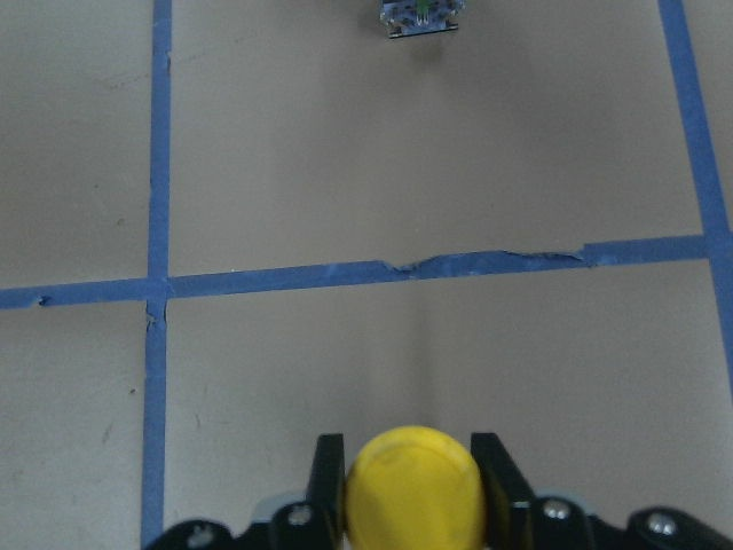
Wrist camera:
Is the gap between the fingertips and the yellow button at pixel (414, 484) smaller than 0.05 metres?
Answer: yes
